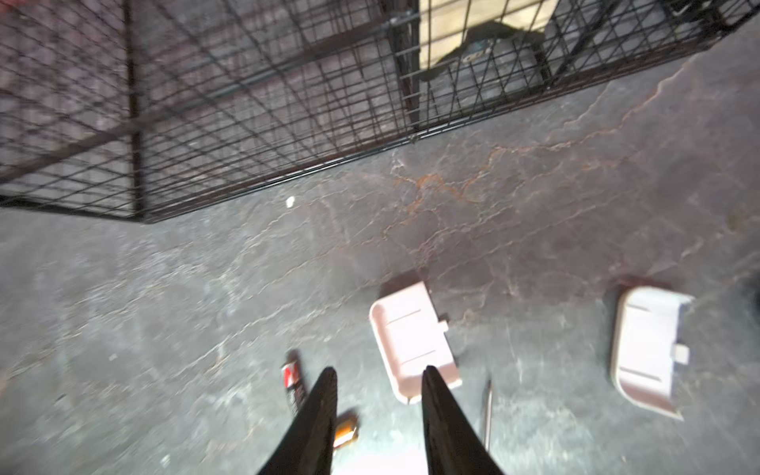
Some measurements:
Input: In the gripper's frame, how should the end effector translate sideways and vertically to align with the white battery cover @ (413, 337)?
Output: It's 2.4 centimetres right and 3.7 centimetres down in the gripper's frame.
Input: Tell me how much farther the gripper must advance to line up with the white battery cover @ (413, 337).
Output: 5.4 centimetres along the approach axis.
